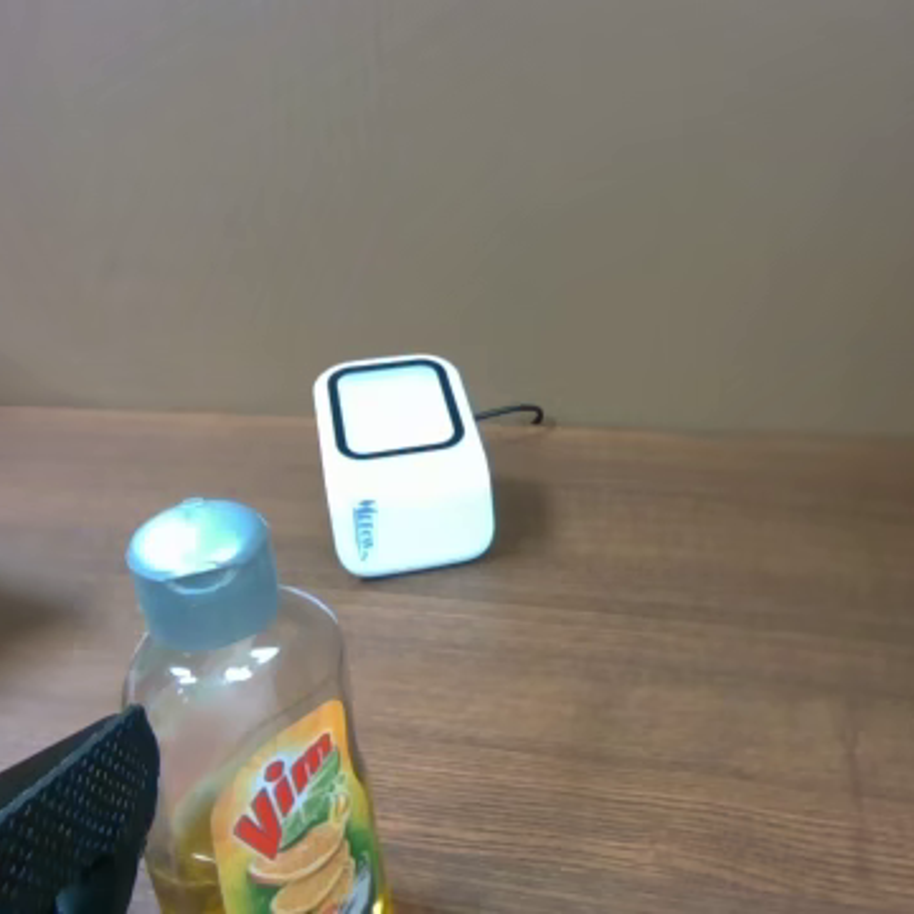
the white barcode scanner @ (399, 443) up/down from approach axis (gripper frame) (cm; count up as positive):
-11.5
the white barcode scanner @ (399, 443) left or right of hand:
left
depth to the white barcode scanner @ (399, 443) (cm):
46.5
